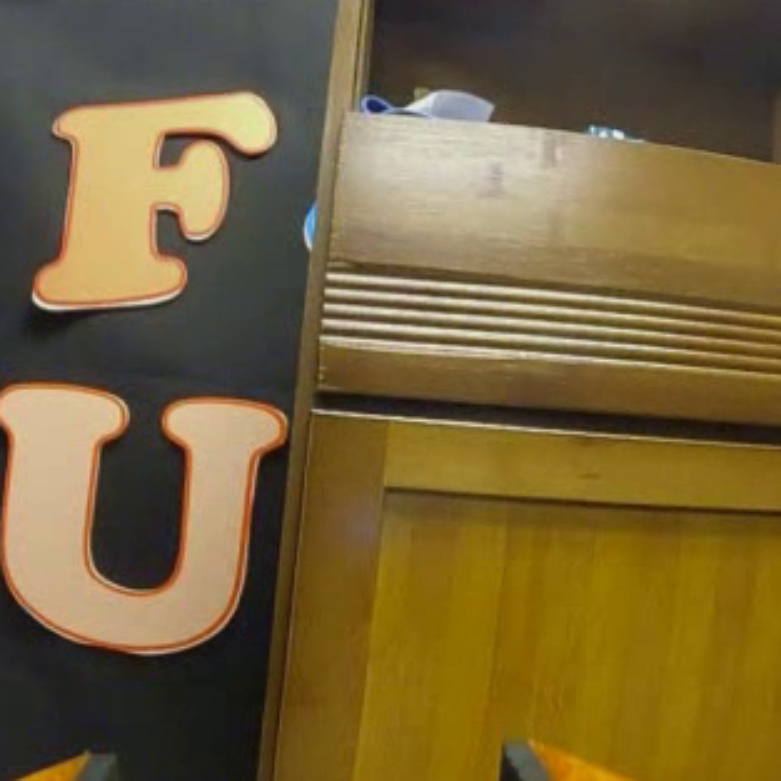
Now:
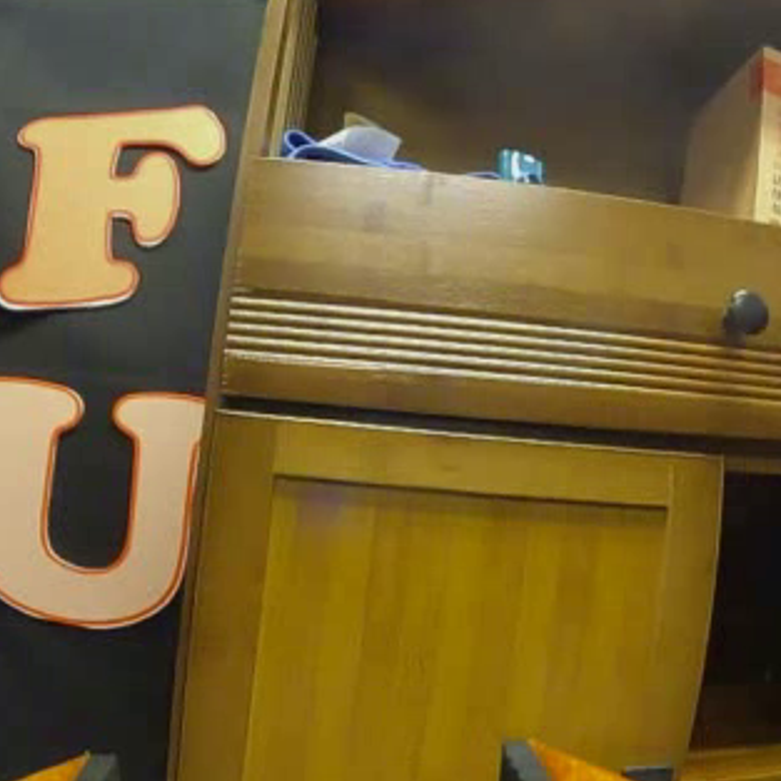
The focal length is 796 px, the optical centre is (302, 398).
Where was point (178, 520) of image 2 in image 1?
[237, 536]
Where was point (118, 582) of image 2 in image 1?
[169, 604]
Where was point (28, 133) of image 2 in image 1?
[64, 123]
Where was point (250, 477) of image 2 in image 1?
[355, 490]
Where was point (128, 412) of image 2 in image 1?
[179, 420]
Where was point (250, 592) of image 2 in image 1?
[357, 623]
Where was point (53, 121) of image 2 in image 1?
[90, 110]
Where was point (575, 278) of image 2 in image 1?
[719, 250]
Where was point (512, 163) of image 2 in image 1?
[600, 139]
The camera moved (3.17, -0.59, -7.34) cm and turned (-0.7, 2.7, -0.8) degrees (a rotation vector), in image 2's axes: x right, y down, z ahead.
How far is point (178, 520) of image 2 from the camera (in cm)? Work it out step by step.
Match in image 1: (237, 536)
Lens distortion: too large to triangulate
Depth by eye ≈ 85.6 cm
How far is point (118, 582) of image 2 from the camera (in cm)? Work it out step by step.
Match in image 1: (169, 604)
Lens distortion: too large to triangulate
Depth by eye ≈ 85.3 cm
